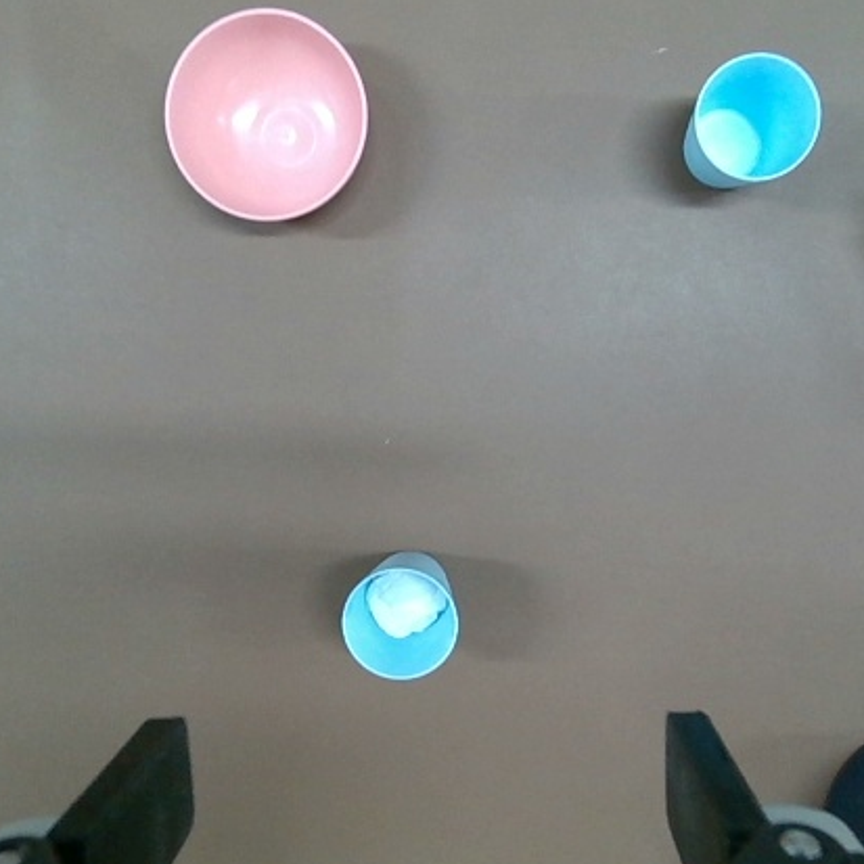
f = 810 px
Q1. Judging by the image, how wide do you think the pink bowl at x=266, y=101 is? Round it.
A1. 13 centimetres.

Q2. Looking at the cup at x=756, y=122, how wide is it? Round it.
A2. 9 centimetres.

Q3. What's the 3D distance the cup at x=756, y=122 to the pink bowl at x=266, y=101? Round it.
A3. 34 centimetres.

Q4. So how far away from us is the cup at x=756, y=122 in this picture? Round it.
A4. 56 centimetres.

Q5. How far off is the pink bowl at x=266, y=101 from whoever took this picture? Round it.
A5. 56 centimetres.

